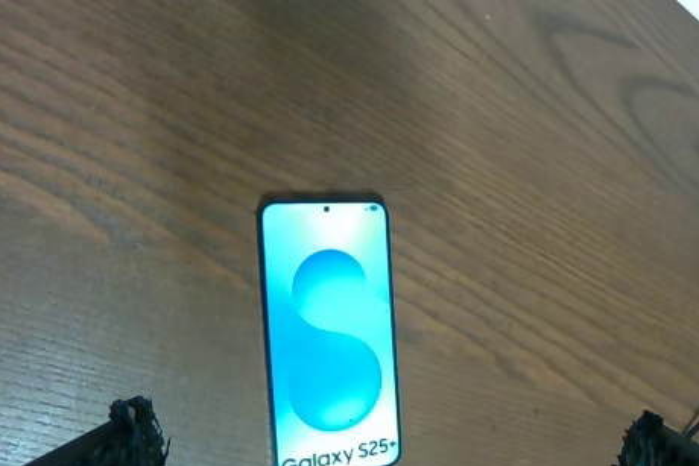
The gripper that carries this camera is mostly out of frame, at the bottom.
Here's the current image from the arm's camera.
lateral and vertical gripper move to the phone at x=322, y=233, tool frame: left: 3.7 centimetres, down: 2.8 centimetres
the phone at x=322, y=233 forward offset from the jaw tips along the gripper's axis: 18.4 centimetres
